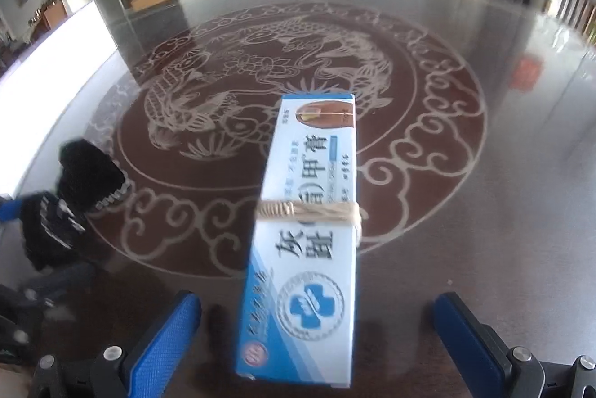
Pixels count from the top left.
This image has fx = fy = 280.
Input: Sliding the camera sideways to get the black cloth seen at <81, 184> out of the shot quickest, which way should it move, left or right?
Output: right
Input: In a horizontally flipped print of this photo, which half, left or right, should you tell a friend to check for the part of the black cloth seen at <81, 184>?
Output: right
